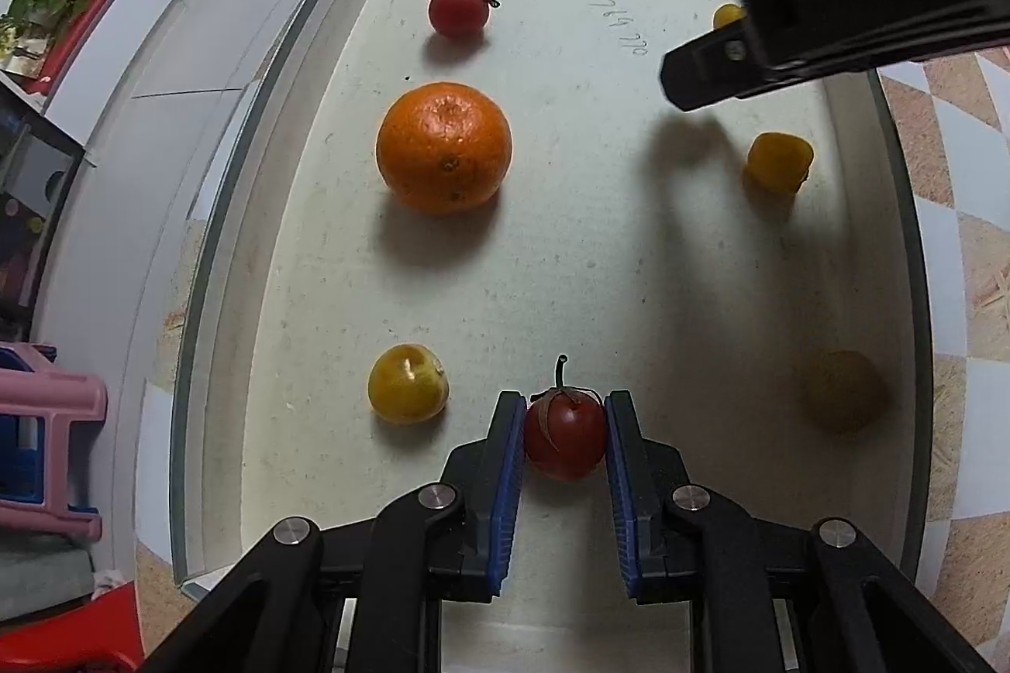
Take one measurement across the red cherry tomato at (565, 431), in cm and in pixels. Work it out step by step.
True span ≈ 2.4 cm
Endpoints: (539, 471), (592, 391)
Span in pixels = √((592 − 539)² + (471 − 391)²) = 96 px
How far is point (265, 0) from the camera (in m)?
0.91
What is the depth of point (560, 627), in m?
0.12
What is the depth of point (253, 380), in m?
0.13
